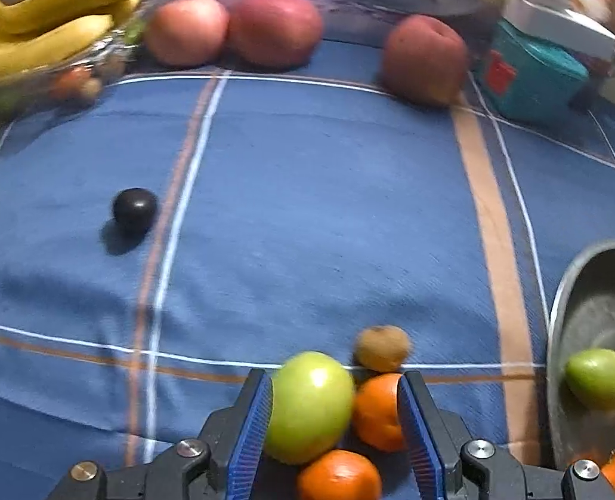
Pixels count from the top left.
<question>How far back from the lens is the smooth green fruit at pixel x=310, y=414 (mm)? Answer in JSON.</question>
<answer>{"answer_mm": 134}</answer>
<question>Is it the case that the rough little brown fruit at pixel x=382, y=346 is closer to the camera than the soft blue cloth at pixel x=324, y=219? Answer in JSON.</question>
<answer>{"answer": true}</answer>
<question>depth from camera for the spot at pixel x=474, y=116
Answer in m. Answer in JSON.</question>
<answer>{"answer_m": 0.289}</answer>
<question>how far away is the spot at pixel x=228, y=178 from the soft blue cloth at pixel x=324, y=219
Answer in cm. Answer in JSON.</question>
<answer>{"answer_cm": 6.8}</answer>
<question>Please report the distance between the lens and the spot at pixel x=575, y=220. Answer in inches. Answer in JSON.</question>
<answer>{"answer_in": 9.7}</answer>
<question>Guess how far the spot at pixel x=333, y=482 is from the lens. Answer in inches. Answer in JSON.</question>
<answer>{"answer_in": 4.9}</answer>
